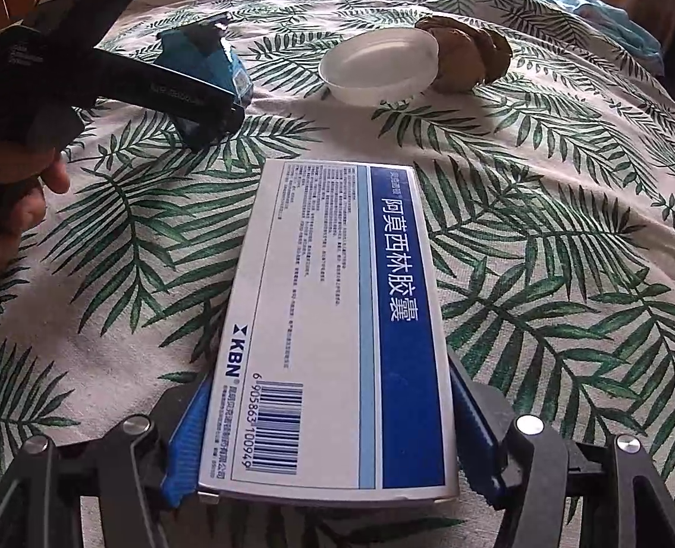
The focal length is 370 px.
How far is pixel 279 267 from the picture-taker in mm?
114

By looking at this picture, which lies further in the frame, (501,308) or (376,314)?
(501,308)

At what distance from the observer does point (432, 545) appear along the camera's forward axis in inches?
3.20

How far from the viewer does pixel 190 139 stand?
19.7 centimetres

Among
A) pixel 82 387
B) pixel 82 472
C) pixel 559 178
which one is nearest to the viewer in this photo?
pixel 82 472

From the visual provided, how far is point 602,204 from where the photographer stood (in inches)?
6.71

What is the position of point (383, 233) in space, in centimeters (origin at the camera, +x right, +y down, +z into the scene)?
(1.6, -1.4, 12.4)

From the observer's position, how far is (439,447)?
0.078 meters

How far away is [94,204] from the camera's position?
0.174m

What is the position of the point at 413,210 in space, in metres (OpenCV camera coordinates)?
(0.028, -0.024, 0.132)

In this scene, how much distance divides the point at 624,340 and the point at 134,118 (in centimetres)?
34.3

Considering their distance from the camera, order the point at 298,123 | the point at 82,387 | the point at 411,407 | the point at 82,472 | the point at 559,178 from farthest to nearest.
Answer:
1. the point at 298,123
2. the point at 559,178
3. the point at 82,387
4. the point at 411,407
5. the point at 82,472

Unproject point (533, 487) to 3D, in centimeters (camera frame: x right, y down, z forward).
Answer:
(3.8, 4.1, 5.4)

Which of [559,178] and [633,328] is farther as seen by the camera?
[559,178]

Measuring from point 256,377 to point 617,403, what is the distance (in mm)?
131

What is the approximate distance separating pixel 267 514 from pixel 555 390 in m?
0.104

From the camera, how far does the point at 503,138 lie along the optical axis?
214mm

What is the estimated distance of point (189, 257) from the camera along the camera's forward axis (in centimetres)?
14.7

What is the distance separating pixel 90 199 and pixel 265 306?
153mm

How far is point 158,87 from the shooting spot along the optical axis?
141 mm

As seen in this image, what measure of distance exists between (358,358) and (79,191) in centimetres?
20.1

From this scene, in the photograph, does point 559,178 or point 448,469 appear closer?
point 448,469

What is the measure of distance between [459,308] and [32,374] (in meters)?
0.175
